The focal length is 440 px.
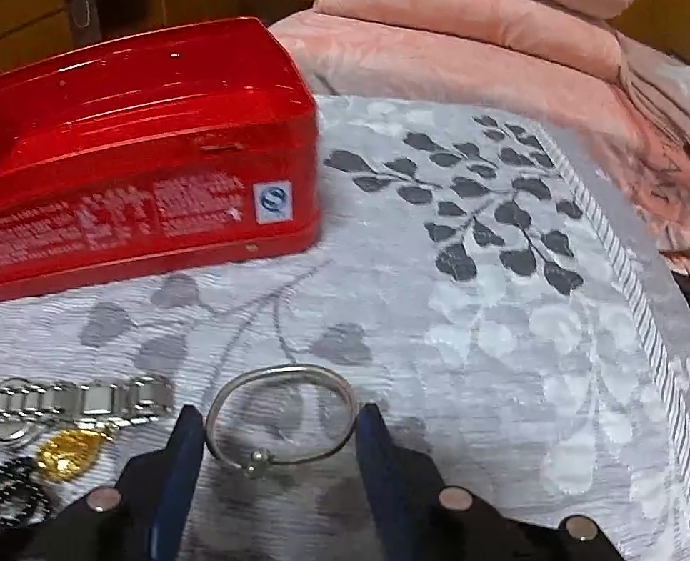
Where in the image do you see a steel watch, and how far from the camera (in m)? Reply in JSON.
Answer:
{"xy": [79, 400], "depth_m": 0.135}

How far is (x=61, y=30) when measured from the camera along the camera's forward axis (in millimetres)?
1241

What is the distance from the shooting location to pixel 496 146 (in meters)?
0.30

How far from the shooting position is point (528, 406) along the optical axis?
0.15 meters

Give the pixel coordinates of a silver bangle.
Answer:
(279, 414)

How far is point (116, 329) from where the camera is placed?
0.17m

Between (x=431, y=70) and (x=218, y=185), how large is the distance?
56.4 centimetres

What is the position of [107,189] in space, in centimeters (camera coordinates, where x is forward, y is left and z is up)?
(15.1, 9.1, 3.7)

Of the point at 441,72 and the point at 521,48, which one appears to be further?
the point at 521,48

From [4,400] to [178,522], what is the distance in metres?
0.11

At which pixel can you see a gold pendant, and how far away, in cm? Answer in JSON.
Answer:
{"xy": [68, 450], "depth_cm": 12.0}

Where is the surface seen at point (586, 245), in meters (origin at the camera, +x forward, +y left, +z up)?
(0.225, -0.140, 0.022)

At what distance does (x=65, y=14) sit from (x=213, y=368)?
5.989 ft

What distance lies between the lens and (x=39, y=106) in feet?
0.96

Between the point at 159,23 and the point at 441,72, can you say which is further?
the point at 159,23

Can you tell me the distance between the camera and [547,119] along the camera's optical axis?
58.6 centimetres

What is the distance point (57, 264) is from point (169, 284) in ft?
0.18

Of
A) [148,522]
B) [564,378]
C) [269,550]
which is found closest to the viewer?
[148,522]

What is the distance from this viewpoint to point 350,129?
0.978ft

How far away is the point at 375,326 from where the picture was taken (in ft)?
0.58
